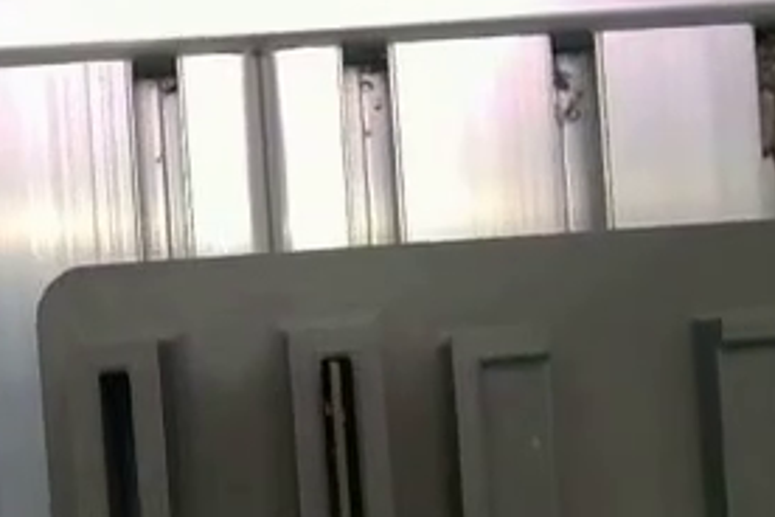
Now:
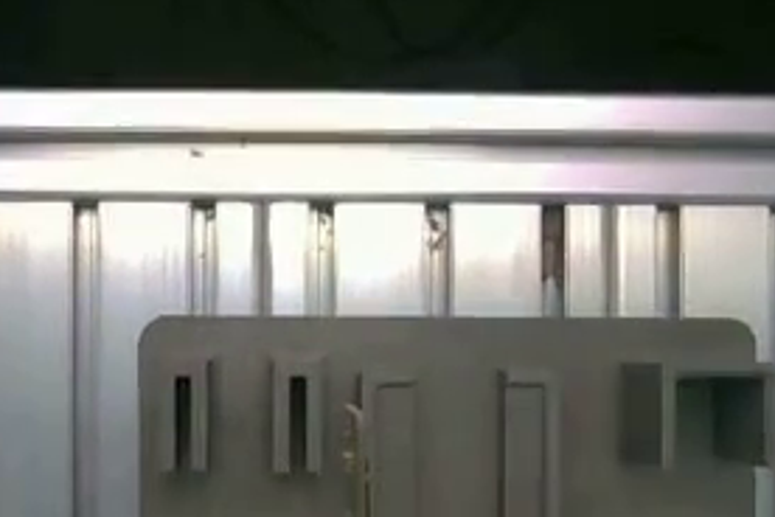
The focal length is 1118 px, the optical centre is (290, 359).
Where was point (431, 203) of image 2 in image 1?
[558, 37]
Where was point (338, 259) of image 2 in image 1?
[401, 144]
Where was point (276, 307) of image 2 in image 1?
[297, 236]
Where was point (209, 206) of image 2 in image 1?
[166, 68]
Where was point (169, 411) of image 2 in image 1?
[94, 440]
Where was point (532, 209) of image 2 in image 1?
[737, 33]
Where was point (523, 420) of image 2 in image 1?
[763, 409]
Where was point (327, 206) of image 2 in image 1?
[374, 54]
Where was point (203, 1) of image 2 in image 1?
out of view
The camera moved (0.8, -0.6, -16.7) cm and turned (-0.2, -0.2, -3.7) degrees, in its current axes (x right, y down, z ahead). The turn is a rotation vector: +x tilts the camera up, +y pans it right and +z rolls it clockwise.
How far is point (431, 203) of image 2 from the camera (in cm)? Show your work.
Same point in image 1: (558, 37)
Lens distortion: small
Corrected for the turn = (558, 37) rotated by (0.2, 0.2, 3.7) degrees = (583, 51)
Parallax in x = 583 − 431 = 152 px
Pixels from centre = 583 − 290 = 293 px
Depth = (focal length × move right − pixels from centre × move ahead) / parallax = (1118 × 0.8 − 293 × (-16.7)) / 152 = (894.4 − (-4893.1)) / 152 = 5787.5 / 152 = 38.1 cm
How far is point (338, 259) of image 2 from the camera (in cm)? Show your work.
Same point in image 1: (401, 144)
Lens distortion: small
Corrected for the turn = (401, 144) rotated by (0.2, 0.2, 3.7) degrees = (419, 148)
Parallax in y = 148 − 259 = -111 px
Pixels from centre = 148 − 359 = -211 px
Depth = (focal length × move down − pixels from centre × move ahead) / parallax = (1118 × (-0.6) − (-211) × (-16.7)) / (-111) = (-670.8 − 3523.7) / (-111) = -4194.5 / (-111) = 37.8 cm
